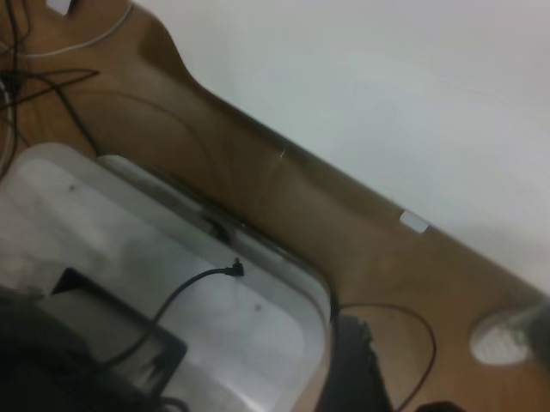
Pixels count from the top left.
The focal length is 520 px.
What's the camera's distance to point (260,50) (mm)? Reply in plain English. It's 363mm away.
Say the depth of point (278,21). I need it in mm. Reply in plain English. Maybe 361mm.
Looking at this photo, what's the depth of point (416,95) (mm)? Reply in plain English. 353mm.
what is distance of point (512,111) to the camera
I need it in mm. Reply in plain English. 345mm or so.
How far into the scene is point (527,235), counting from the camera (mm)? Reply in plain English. The camera is 345mm from point (527,235).
